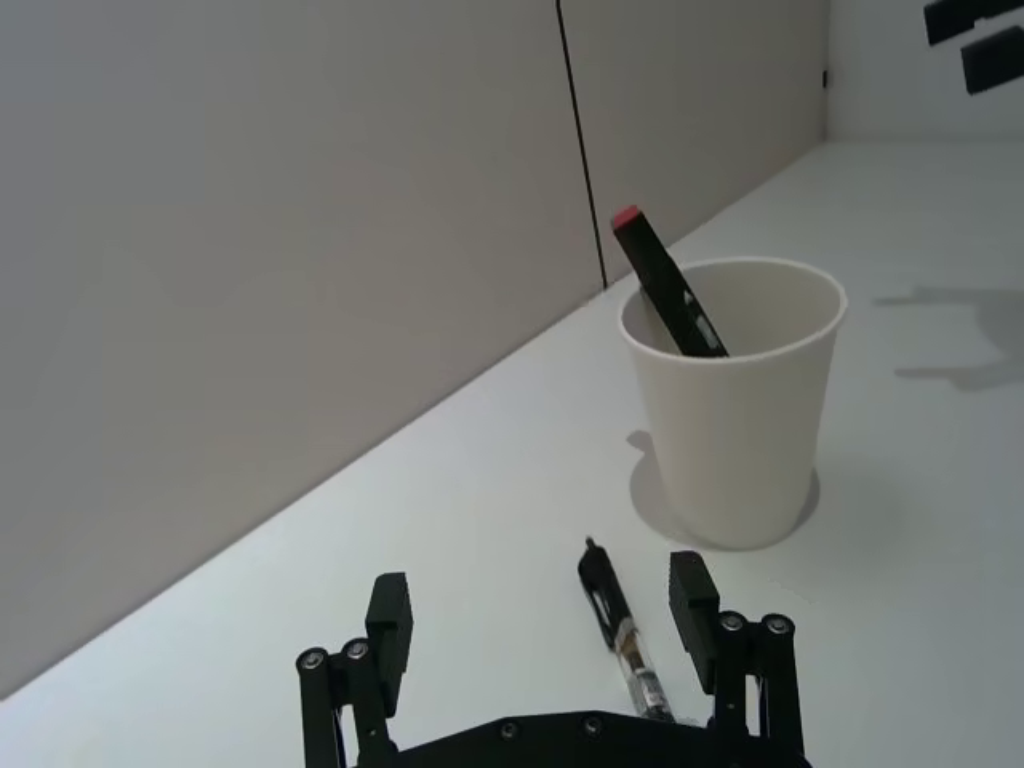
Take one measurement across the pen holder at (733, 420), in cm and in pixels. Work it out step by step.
Physical size ≈ 12.6 cm
Opposite edges: (688, 530), (744, 259)
Size in the image = √((744 − 688)² + (530 − 259)²) = 277 px
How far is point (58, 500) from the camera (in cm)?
31.0
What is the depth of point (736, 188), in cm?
65.3
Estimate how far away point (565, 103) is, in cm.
46.5
